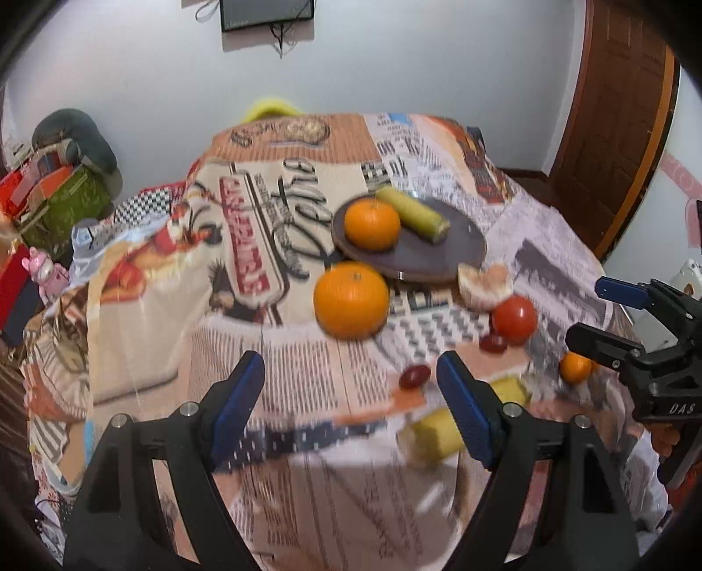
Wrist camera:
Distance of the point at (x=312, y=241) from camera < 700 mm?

yes

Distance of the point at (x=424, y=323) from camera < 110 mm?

no

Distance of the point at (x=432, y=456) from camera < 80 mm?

no

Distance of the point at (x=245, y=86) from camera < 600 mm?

no

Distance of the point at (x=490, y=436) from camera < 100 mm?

yes

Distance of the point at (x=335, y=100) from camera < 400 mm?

no

